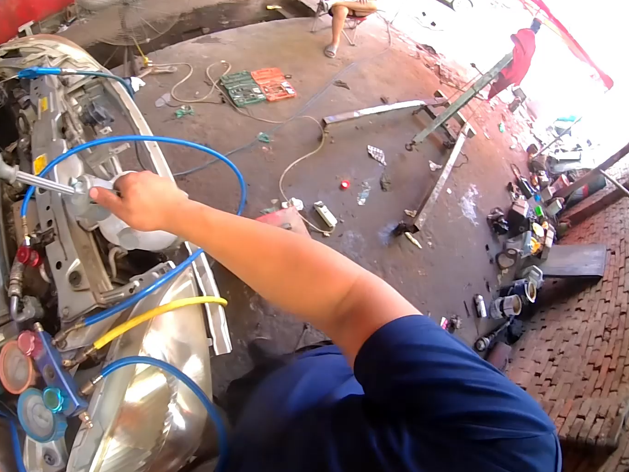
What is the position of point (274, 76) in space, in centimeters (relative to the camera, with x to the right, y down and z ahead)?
(-29.2, -133.0, 206.3)

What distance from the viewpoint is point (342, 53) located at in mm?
2487

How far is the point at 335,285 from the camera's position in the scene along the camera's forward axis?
0.310 m

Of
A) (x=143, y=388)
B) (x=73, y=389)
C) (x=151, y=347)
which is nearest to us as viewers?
(x=73, y=389)

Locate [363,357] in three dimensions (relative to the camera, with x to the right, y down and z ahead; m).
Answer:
(0.052, 0.119, 0.261)

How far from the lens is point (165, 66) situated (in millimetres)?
1879

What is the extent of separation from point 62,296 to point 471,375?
0.534 metres

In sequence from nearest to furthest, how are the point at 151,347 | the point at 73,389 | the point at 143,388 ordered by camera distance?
the point at 73,389, the point at 143,388, the point at 151,347

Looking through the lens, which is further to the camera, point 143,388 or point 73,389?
point 143,388

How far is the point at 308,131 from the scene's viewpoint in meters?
1.904

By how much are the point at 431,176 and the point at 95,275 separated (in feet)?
7.946

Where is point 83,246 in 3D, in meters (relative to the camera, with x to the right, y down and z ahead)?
(-0.402, 0.018, 0.375)

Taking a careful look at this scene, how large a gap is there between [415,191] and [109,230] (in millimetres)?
2116

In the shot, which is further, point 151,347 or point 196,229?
point 151,347

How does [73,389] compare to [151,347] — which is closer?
[73,389]

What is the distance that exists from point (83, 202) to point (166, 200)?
154mm

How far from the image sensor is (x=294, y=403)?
1.136ft

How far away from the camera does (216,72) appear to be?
197.6cm

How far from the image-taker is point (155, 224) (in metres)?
0.327

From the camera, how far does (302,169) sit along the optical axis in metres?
1.851

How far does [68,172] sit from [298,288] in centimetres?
55.9

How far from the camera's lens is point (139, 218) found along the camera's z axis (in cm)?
32.0

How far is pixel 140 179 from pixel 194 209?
99 millimetres
